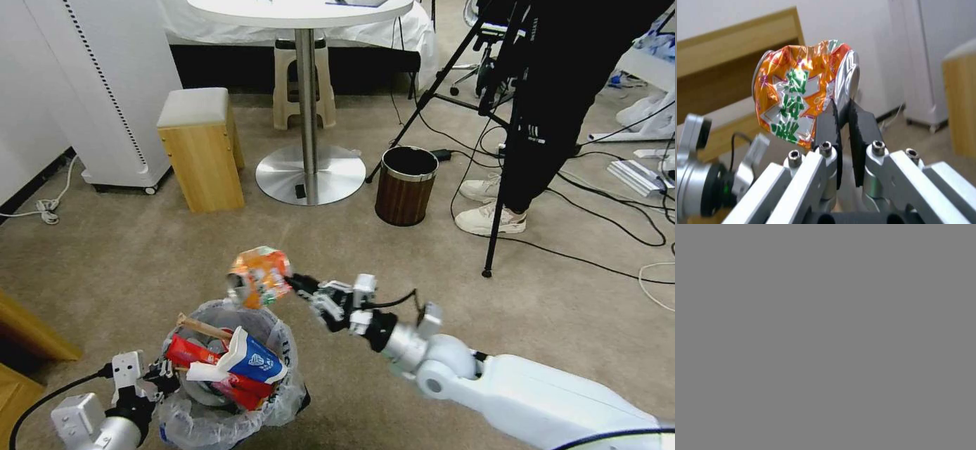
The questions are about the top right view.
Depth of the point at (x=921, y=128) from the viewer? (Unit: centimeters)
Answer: Approximately 122.1 cm
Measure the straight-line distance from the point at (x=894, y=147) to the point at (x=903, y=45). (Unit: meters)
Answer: Approximately 0.587 m
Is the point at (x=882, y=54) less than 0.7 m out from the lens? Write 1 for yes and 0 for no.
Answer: 0
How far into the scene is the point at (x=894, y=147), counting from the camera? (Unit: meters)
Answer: Approximately 1.145 m
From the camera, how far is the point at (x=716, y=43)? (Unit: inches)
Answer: Approximately 25.3 in
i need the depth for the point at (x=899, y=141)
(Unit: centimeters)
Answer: Approximately 118.0 cm
